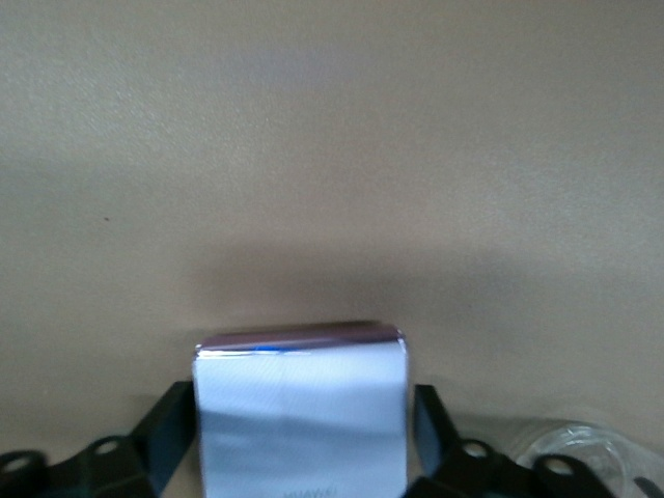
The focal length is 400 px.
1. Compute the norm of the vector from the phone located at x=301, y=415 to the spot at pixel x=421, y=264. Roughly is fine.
73mm
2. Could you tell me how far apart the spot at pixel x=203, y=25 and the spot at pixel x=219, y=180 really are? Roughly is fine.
55mm
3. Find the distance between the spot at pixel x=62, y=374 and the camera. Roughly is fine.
150mm
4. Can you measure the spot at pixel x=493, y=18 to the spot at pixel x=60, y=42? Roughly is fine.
157mm
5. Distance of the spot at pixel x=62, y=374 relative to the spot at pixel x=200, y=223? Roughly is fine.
78mm
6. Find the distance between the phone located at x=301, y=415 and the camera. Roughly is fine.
140mm
